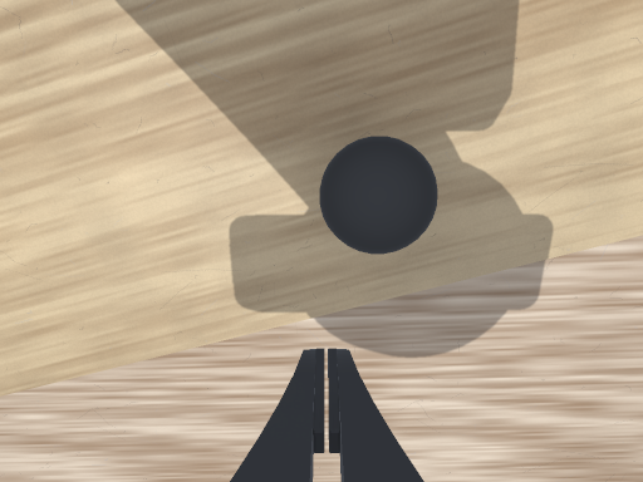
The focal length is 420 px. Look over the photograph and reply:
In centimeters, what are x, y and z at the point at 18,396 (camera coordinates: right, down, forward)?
(-14.7, 7.5, 20.1)

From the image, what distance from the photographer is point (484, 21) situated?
0.14m

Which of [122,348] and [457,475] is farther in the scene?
[457,475]

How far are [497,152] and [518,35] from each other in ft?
0.13

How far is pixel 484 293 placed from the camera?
178mm

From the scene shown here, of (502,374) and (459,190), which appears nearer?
(459,190)

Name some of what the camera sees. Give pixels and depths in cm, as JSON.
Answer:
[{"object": "ball", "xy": [378, 195], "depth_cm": 12.2}]

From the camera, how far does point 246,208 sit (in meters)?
0.17

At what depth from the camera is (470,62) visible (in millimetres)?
146

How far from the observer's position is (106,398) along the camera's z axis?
0.20 m

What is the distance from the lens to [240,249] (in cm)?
17.1

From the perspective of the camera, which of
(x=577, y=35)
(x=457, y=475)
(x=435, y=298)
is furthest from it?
(x=457, y=475)

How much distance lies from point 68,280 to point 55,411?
75 mm

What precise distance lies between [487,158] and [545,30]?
0.150ft

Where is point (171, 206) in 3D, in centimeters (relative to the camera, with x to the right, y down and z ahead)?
(-6.0, -1.4, 16.5)

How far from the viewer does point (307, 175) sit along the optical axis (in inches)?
6.31

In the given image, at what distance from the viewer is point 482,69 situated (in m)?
0.15

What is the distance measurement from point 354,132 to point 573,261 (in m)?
0.11
